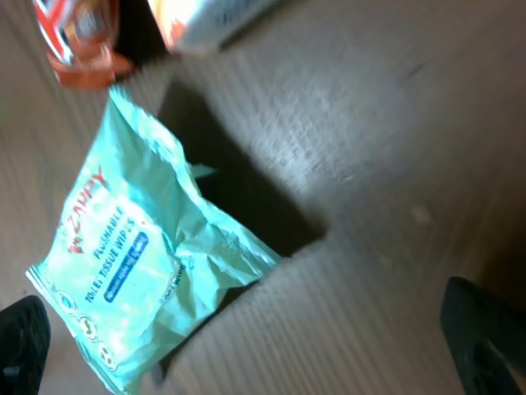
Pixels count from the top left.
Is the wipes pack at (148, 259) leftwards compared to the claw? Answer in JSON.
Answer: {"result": true}
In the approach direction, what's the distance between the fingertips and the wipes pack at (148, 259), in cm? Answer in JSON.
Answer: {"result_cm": 4.2}
